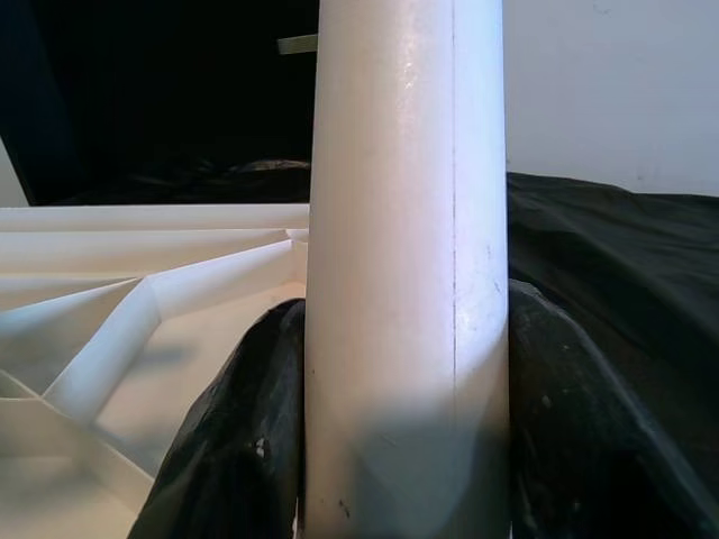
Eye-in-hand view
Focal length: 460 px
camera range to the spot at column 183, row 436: 0.06 metres.
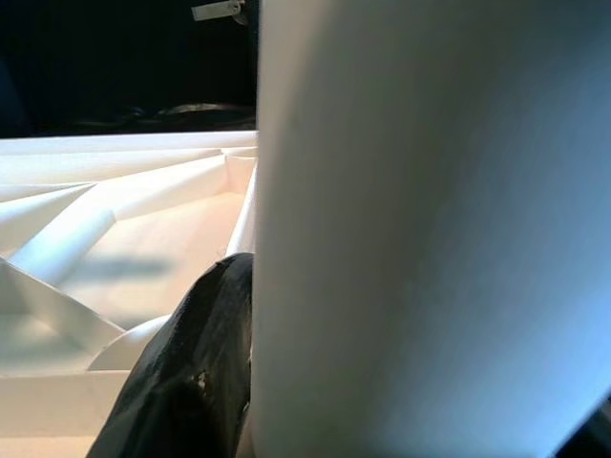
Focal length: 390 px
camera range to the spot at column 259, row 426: 0.07 metres.
